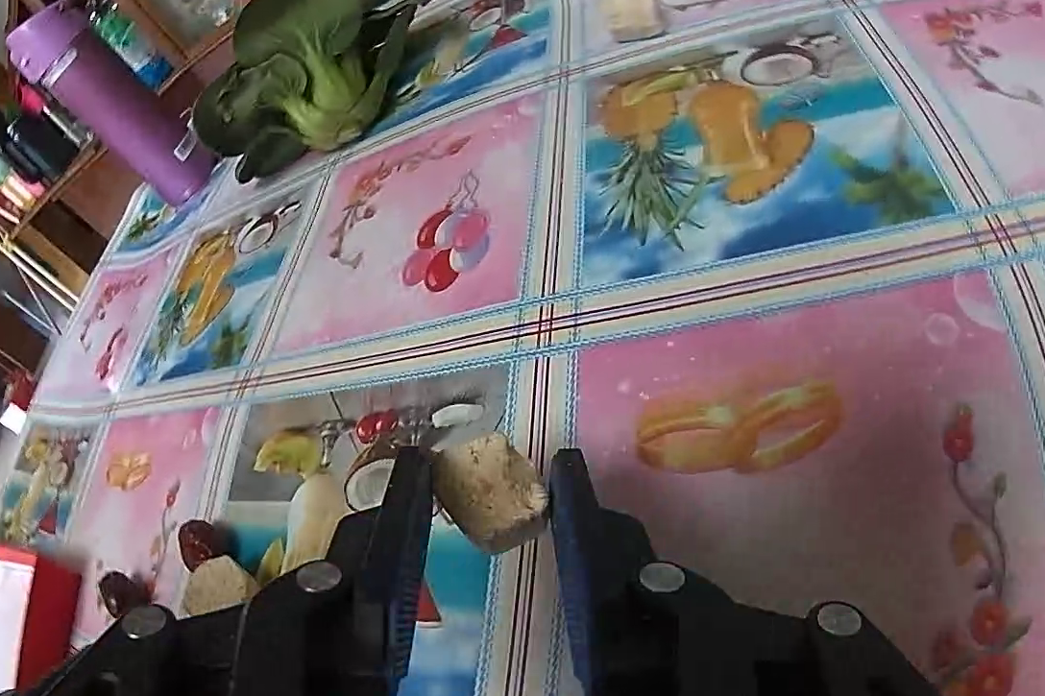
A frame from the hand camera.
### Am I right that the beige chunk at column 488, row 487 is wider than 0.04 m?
No.

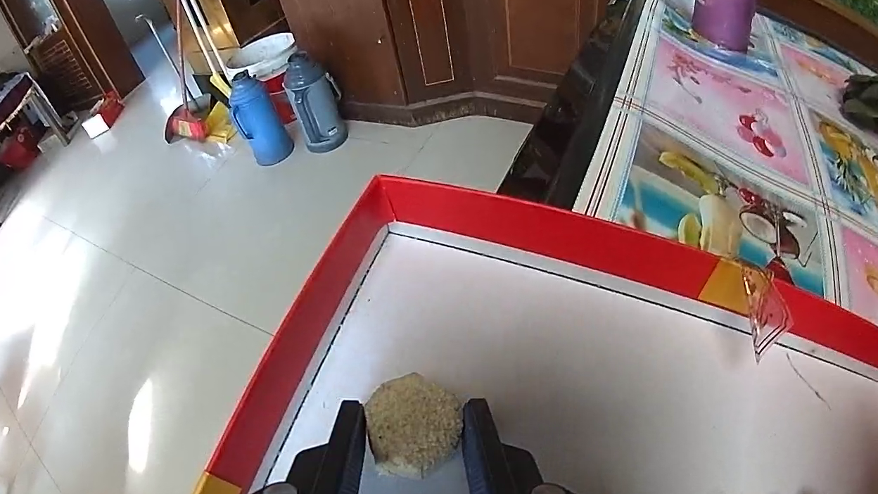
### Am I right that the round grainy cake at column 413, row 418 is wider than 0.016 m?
Yes.

